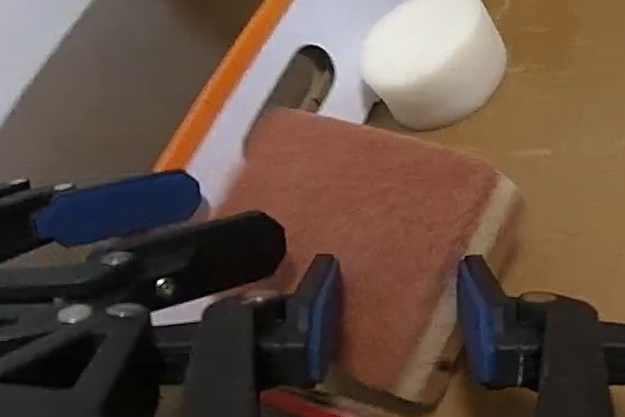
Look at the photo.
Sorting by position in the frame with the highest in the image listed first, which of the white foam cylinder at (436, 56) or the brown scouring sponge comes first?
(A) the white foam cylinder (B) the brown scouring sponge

(A)

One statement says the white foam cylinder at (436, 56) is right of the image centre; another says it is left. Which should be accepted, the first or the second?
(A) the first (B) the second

(A)

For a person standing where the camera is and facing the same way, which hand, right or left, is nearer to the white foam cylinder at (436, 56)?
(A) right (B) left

(A)

